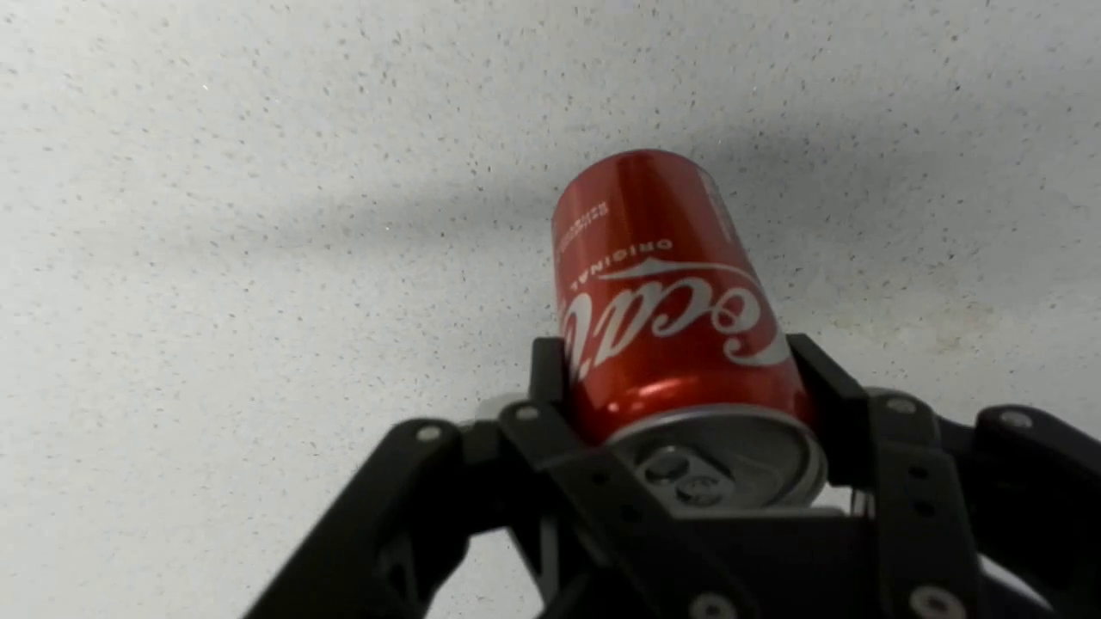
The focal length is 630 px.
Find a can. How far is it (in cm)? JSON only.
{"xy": [690, 398], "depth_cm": 12.3}
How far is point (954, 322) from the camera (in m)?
0.38
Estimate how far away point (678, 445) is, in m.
0.13
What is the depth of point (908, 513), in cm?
8.6
